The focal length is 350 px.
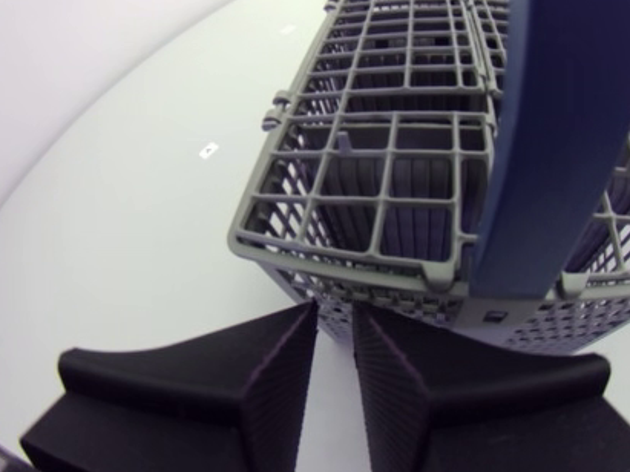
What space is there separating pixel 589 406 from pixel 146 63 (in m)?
0.668

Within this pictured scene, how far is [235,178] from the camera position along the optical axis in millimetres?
284

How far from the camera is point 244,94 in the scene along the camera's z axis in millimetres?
351

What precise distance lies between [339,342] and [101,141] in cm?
41.7

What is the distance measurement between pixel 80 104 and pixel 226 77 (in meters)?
0.333

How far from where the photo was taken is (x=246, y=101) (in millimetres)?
341

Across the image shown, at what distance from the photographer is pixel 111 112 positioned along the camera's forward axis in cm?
44.2

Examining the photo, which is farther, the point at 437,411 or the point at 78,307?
the point at 78,307

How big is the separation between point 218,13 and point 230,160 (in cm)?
44.9

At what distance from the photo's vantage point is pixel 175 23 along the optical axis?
21.01 inches

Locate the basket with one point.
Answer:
(393, 167)

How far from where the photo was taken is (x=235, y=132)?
1.041ft

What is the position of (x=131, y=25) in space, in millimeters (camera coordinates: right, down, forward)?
(-336, -368, 474)

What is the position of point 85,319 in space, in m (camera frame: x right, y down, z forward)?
(-0.204, 0.076, 0.253)

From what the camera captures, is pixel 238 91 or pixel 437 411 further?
pixel 238 91

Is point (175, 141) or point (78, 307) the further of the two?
point (175, 141)

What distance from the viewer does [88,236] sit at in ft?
1.005

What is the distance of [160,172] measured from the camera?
1.050ft
